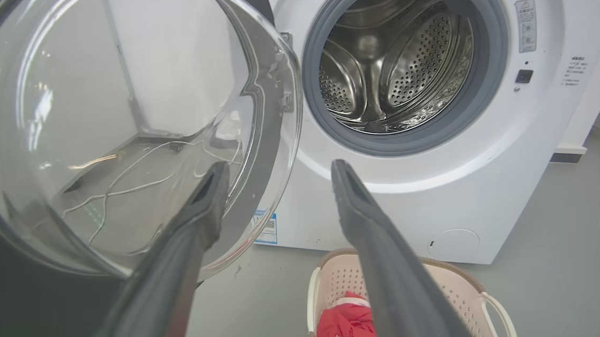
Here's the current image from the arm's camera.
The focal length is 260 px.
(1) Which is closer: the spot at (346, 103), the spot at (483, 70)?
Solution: For the spot at (346, 103) versus the spot at (483, 70), closer to the camera is the spot at (483, 70).
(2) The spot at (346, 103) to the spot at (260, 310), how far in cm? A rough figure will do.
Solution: In the real scene, the spot at (346, 103) and the spot at (260, 310) are separated by 65 centimeters, point to point.
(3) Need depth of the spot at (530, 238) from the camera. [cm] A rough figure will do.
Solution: The camera is separated from the spot at (530, 238) by 77 centimeters.
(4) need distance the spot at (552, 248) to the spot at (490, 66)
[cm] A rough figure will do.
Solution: Taking depth into account, the spot at (552, 248) and the spot at (490, 66) are 63 centimeters apart.
